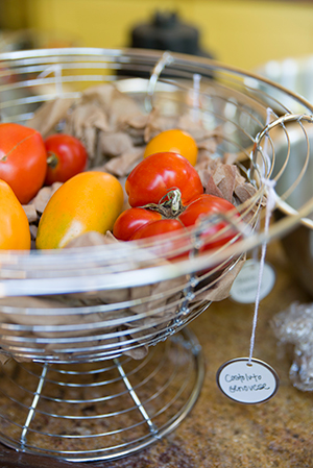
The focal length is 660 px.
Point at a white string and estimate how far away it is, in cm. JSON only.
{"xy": [262, 257], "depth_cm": 45.1}
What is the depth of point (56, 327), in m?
0.43
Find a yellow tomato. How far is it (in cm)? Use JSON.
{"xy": [80, 208], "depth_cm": 49.1}
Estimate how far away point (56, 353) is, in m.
0.45
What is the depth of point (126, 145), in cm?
59.7
